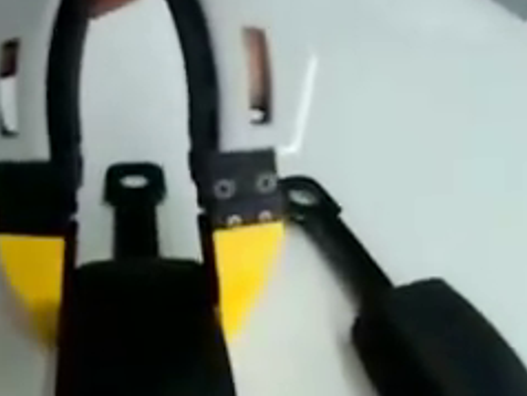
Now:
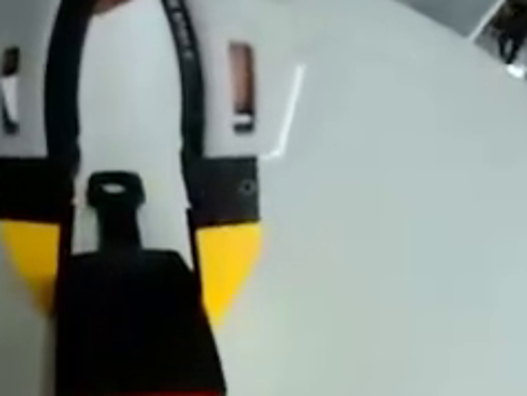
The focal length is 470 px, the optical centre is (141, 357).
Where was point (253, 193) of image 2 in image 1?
moved
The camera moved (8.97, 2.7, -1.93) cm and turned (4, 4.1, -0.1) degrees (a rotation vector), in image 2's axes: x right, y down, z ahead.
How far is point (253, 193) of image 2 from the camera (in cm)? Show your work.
Match in image 1: it moved, so can't triangulate
Depth ≈ 13.2 cm
